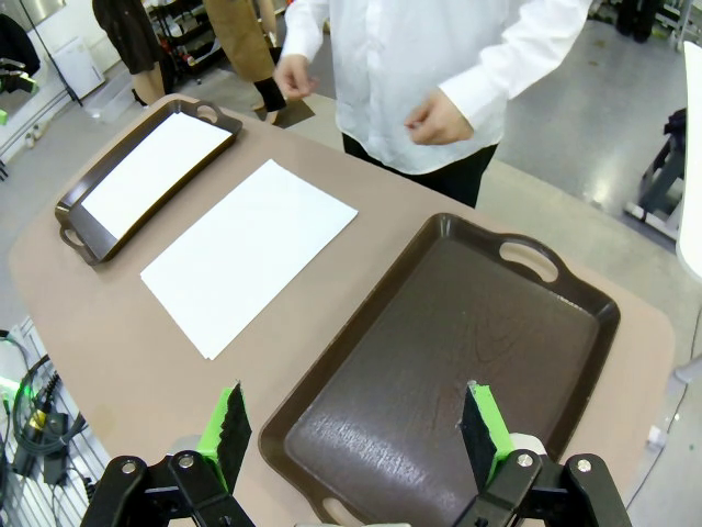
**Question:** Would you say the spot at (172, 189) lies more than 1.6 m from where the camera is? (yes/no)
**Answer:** no

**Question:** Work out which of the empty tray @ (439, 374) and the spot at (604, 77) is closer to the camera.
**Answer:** the empty tray @ (439, 374)

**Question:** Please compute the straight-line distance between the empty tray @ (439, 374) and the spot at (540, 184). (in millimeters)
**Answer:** about 1440 mm

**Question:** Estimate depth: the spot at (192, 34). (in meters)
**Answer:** about 2.305 m

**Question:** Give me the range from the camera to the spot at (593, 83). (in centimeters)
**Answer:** about 181.7 cm

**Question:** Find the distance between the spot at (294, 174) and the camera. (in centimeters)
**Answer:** about 67.6 cm

